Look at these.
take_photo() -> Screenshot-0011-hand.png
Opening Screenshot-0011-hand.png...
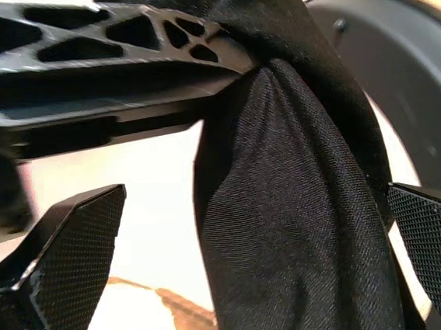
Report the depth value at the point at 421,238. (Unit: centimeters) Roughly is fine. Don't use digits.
Eight centimetres.
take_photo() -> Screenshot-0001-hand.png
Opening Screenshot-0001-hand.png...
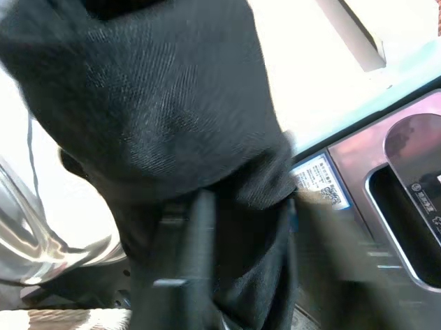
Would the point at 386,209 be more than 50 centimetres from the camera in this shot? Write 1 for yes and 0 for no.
0
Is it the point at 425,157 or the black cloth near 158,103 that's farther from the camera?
The point at 425,157.
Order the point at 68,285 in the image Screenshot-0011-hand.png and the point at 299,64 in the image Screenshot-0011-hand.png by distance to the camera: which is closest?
The point at 68,285 in the image Screenshot-0011-hand.png.
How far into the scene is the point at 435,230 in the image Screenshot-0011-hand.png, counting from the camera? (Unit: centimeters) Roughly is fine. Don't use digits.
Eight centimetres.
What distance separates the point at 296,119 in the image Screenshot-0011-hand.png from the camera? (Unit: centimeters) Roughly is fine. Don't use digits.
Eleven centimetres.
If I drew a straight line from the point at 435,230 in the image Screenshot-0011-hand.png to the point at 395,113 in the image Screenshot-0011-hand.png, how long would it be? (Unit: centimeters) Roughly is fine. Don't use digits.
Fourteen centimetres.
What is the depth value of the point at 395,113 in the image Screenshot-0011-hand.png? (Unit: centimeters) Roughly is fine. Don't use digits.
Nineteen centimetres.
